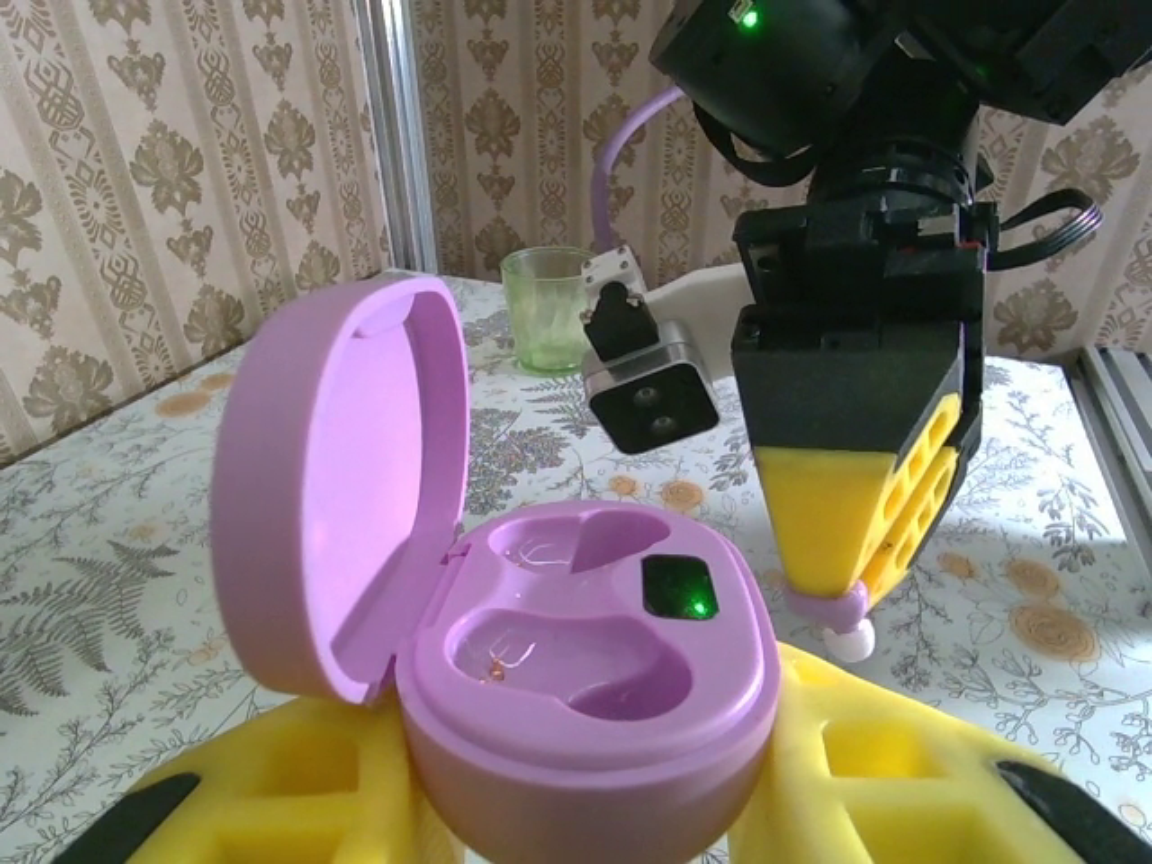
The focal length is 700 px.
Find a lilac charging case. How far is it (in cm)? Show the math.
Location: (582, 728)
Edge pixels: (235, 379), (730, 825)
Span in the image = √((730 - 235)² + (825 - 379)²) = 666 px
True span ≈ 5.7 cm
Depth = focal length · true span / span in the image = 700 · 5.7 / 666 = 6.0 cm
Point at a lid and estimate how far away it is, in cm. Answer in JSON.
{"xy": [342, 449], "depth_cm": 7.7}
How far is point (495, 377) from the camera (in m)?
0.60
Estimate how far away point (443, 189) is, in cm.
82.9
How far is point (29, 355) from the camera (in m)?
0.50
